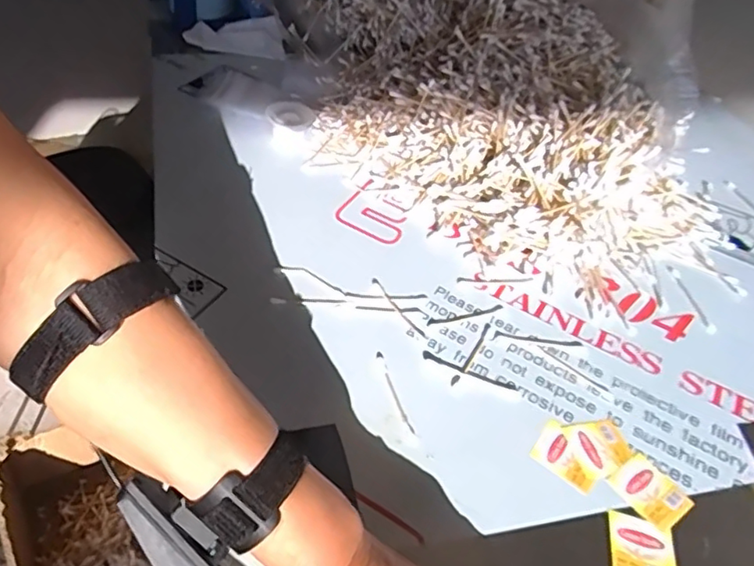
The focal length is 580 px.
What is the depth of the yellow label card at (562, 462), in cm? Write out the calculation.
Endpoints: (535, 442), (594, 485)
Actual size ≈ 5.2 cm
Apparent size = sqrt((594 - 535)^2 + (485 - 442)^2) = 73 px
Distance = focal length * actual size / apparent size = 580 * 5.2 / 73 = 41.3 cm
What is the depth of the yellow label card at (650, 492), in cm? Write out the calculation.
Endpoints: (621, 464), (679, 521)
Actual size ≈ 5.6 cm
Apparent size = sqrt((679 - 621)^2 + (521 - 464)^2) = 81 px
Distance = focal length * actual size / apparent size = 580 * 5.6 / 81 = 40.1 cm
